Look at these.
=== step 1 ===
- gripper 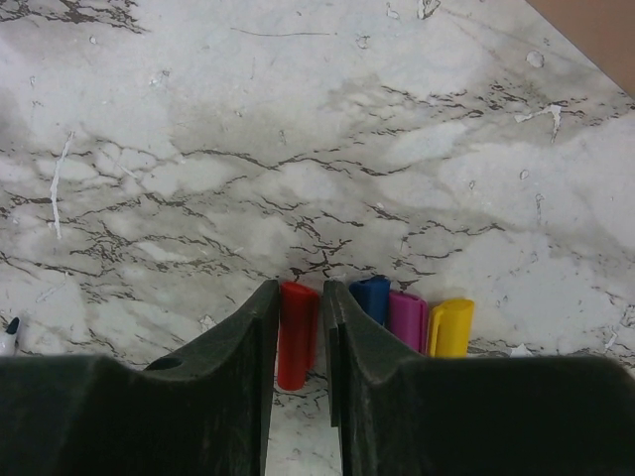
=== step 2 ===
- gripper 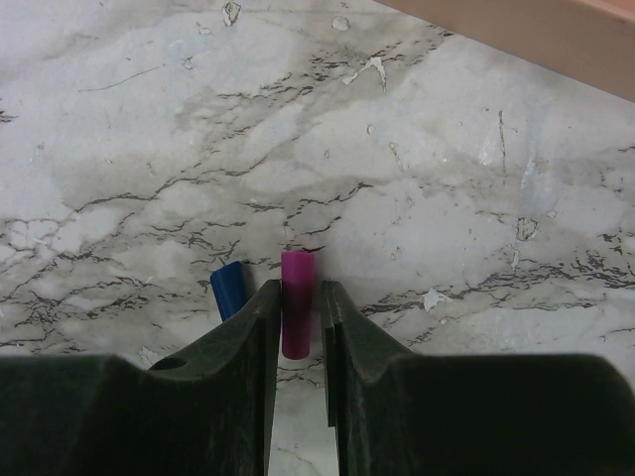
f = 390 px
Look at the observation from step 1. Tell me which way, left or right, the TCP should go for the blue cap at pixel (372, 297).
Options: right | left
right
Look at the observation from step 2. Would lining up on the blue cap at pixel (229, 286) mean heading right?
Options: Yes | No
No
